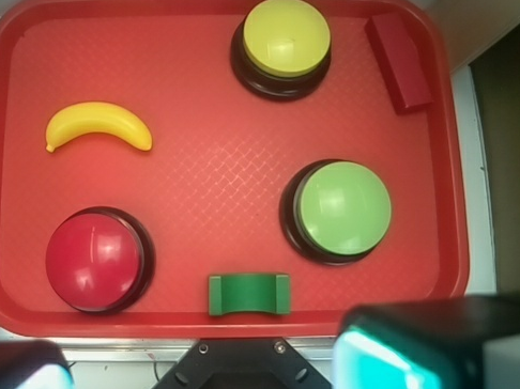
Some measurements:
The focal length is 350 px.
real distance the small green block near x=248, y=295 to the red block near x=397, y=62: 241 millimeters
camera range to the red block near x=397, y=62: 297 millimeters
the small green block near x=248, y=295 real-world length: 62 millimeters
Distance (the yellow banana near x=97, y=126, the red tray near x=2, y=295): 158 millimeters
depth at the red button near x=93, y=259: 252 millimeters
the small green block near x=248, y=295 est. width: 29 millimeters
estimated 3D distance, the green button near x=343, y=208 to the yellow button near x=286, y=35: 150 millimeters
